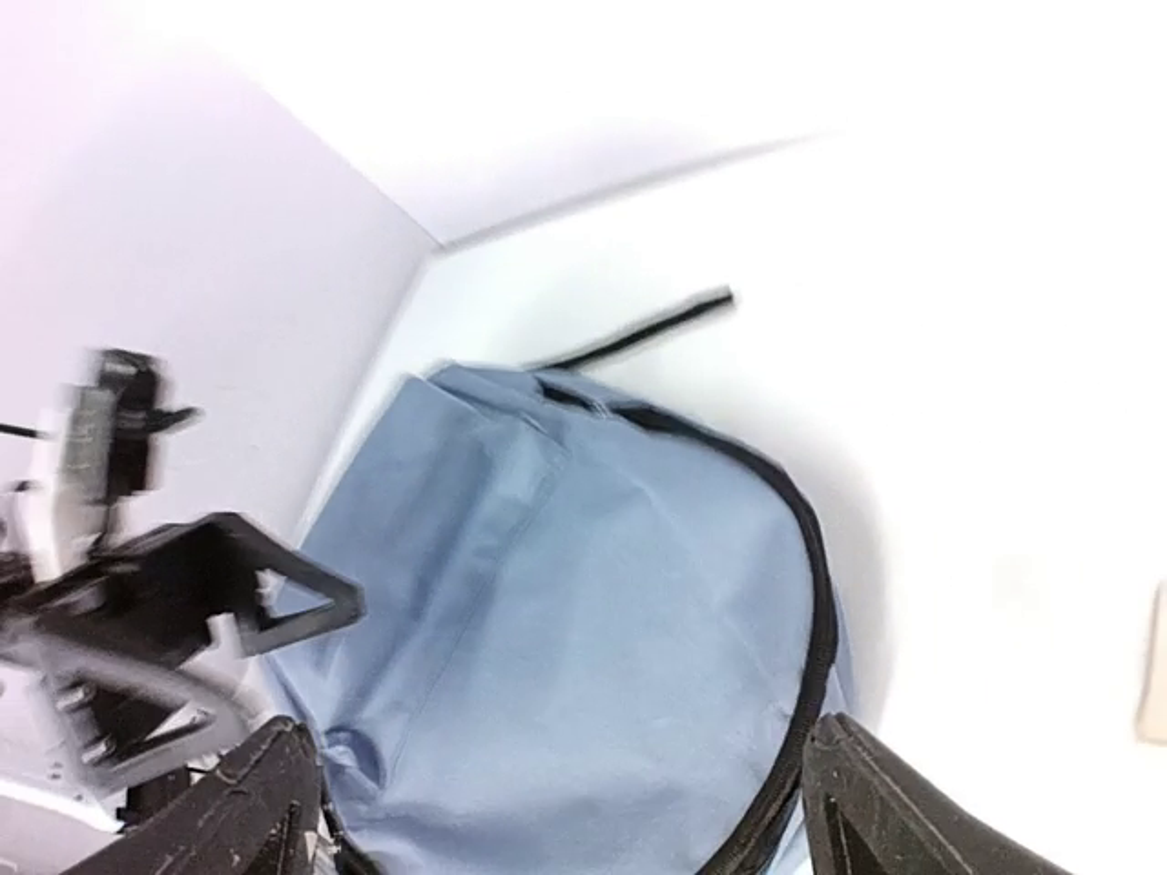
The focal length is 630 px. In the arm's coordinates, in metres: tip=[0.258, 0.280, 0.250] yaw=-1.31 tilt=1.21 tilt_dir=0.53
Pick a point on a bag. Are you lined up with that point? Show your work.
Bag: pixel (580, 682)
Spot straight below the gripper: (870, 790)
Gap right in the image ~ -0.103 m
Gap up in the image ~ 0.063 m
Image right, in the arm's axes = (cos(yaw), sin(yaw)) = (cos(-1.31), sin(-1.31)) = (0.258, -0.966)
Image up, in the arm's axes = (-sin(yaw), cos(yaw)) = (0.966, 0.258)
Move = gap right * image right + gap up * image up = -0.103 * (0.258, -0.966) + 0.063 * (0.966, 0.258) = (0.034, 0.116) m
Target = tip + move = (0.258, 0.280) + (0.034, 0.116) = (0.292, 0.396) m
Distance to move = sqrt(0.034**2 + 0.116**2) = 0.121 m
Lined up (within 0.02 m)? 0.121 >= 0.02, so no
